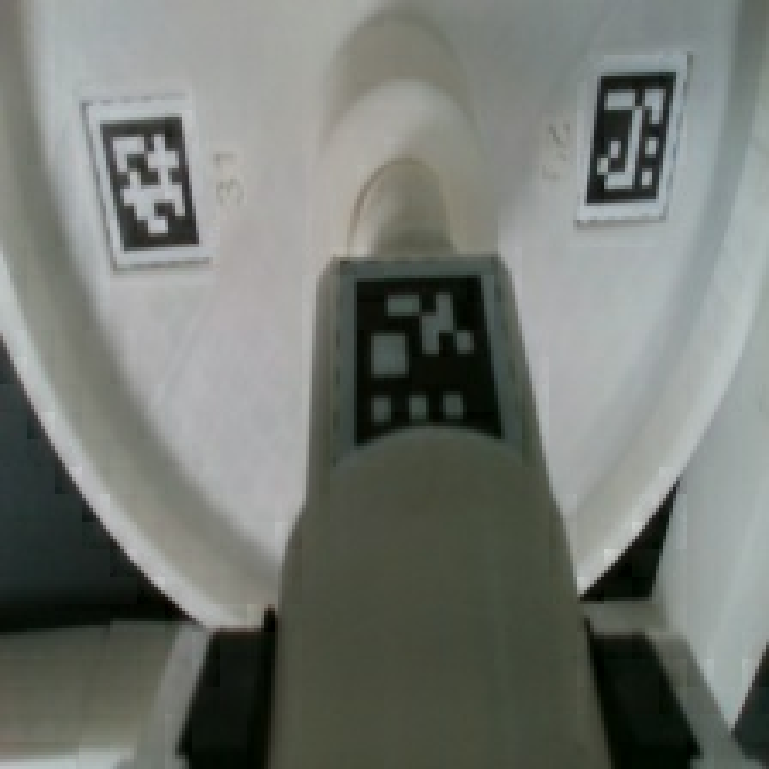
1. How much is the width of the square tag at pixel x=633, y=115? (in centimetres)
Around 2.5cm.
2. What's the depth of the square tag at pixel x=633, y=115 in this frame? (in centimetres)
Around 14.6cm.
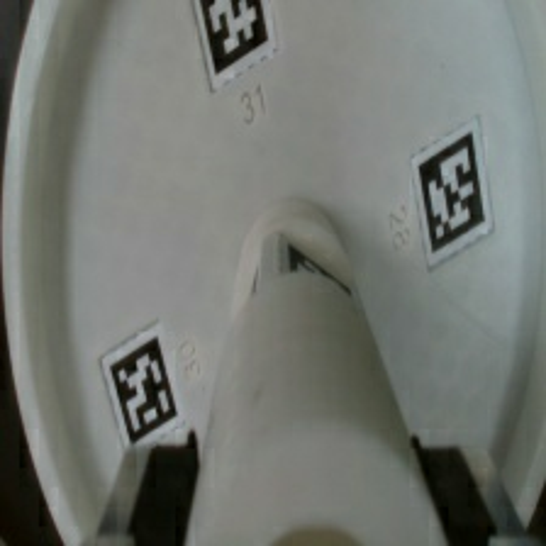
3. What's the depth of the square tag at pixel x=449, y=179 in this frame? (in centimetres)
Around 14.3cm.
